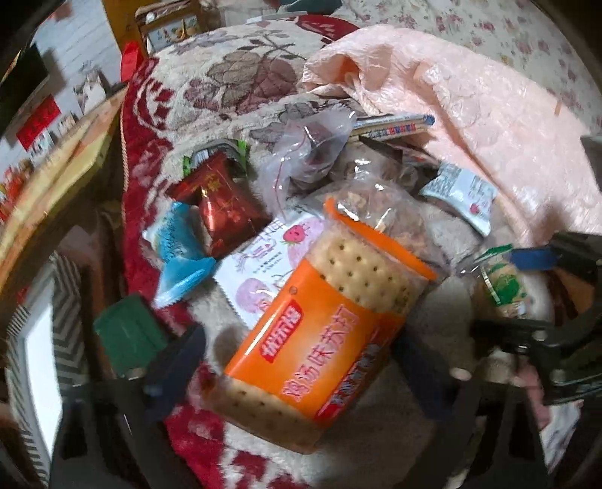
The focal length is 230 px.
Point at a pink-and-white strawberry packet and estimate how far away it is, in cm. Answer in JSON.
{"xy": [263, 263], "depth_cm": 12.7}
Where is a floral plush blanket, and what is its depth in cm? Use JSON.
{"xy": [240, 75], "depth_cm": 25.9}
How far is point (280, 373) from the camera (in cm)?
8.7
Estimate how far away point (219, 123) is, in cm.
27.3
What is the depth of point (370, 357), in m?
0.09
